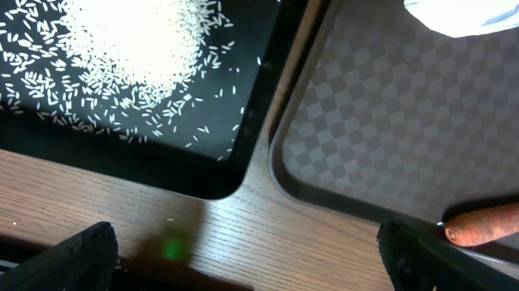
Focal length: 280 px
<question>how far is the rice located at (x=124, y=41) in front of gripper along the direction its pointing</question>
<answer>14.2 cm.</answer>
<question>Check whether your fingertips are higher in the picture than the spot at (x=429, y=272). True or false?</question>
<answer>True.</answer>
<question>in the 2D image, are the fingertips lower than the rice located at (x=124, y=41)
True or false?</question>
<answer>True.</answer>
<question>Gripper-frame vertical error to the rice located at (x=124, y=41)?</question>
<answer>4.6 cm up.</answer>
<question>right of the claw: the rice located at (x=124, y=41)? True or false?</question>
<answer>False.</answer>
